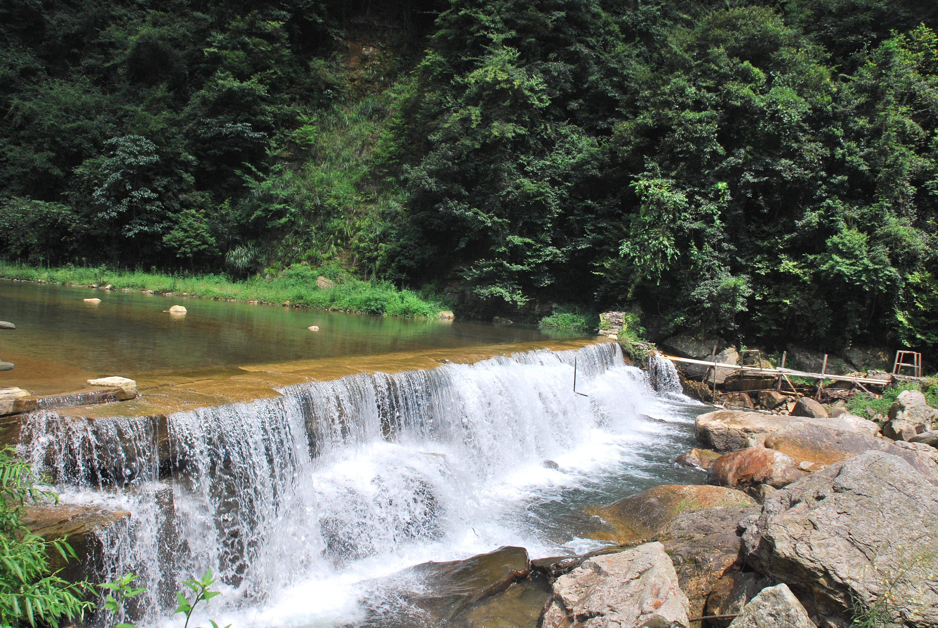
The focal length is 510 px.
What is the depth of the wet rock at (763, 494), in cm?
617.6
